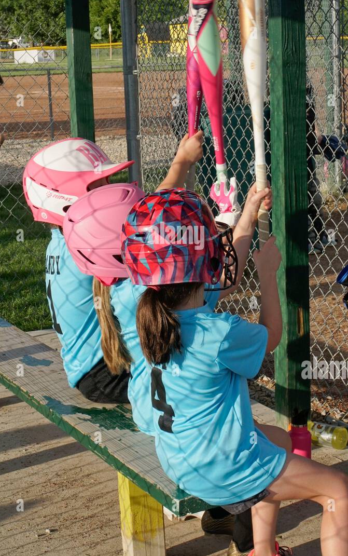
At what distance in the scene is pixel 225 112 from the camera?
648cm

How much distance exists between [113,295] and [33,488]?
1.18 metres

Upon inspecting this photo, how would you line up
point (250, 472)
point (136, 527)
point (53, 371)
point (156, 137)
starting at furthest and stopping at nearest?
point (156, 137) → point (53, 371) → point (136, 527) → point (250, 472)

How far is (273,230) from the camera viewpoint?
3116 mm

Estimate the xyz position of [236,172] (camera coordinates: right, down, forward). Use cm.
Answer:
(50, -85, 629)

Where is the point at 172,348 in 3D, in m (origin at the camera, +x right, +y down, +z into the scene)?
(0.00, 0.20, 2.21)

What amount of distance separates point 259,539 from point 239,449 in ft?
1.49

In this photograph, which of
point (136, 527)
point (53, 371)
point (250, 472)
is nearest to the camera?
point (250, 472)

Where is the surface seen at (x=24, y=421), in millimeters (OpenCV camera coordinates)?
(-767, 735, 4016)

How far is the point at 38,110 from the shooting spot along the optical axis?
2111cm

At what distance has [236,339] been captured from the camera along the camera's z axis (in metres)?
2.19

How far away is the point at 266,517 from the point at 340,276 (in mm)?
875

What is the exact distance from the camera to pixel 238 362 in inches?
86.7

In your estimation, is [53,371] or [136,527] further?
[53,371]

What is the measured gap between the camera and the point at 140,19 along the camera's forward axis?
4751 millimetres

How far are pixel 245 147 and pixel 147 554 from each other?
15.6 ft

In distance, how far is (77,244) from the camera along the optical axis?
2.57 m

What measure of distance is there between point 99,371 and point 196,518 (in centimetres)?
72

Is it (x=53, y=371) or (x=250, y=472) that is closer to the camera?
(x=250, y=472)

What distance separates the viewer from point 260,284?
2489 millimetres

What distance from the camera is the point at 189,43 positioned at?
2.85 meters

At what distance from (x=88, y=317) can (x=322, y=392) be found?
200cm
